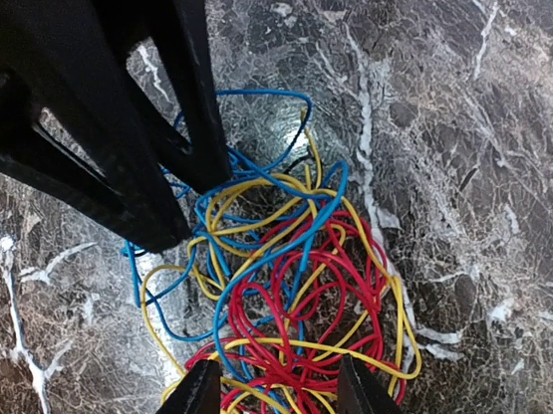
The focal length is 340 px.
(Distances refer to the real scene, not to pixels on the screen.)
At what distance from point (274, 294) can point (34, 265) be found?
0.160 m

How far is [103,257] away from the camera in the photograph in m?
0.175

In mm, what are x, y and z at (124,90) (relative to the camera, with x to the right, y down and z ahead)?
(-34, -26, 68)

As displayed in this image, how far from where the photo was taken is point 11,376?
0.163 metres

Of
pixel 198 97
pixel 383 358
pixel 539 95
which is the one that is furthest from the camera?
pixel 539 95

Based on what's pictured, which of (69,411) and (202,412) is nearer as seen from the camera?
(202,412)

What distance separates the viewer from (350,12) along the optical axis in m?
0.196

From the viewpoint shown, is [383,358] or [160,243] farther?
[383,358]

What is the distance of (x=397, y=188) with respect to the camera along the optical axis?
0.160 metres

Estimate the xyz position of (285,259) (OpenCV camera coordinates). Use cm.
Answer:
(0.4, 2.4, 15.4)

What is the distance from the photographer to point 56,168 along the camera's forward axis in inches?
3.10

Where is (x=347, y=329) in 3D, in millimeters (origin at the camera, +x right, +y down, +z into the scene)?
(32, 56, 146)

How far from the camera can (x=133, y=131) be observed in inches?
2.78

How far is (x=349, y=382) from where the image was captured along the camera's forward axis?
0.270 feet

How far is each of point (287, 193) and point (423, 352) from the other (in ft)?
0.331

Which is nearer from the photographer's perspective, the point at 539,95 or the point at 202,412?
the point at 202,412

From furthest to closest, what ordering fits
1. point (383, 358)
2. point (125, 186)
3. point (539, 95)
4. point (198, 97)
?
1. point (539, 95)
2. point (383, 358)
3. point (198, 97)
4. point (125, 186)

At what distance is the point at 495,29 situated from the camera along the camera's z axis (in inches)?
6.96

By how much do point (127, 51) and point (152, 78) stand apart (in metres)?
0.107

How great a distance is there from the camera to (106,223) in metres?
0.086

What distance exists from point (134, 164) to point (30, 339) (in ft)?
0.603

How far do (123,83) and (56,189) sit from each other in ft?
0.120

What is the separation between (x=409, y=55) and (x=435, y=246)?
114 mm
